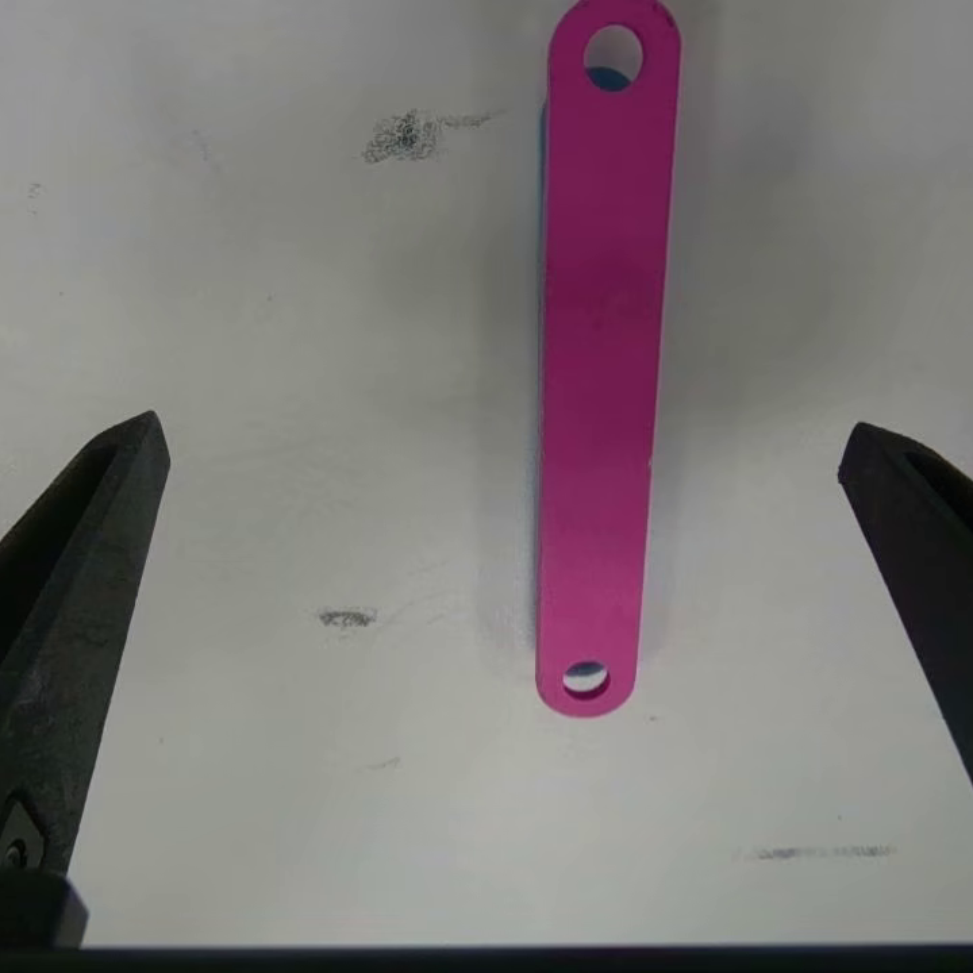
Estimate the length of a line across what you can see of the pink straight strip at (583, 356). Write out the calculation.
Real size ≈ 2.0 cm
Edge pixels: (542, 355), (658, 360)
Size in pixels = √((658 − 542)² + (360 − 355)²) = 116 px
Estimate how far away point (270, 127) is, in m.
0.147
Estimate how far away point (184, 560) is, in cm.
17.9
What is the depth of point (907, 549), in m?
0.106
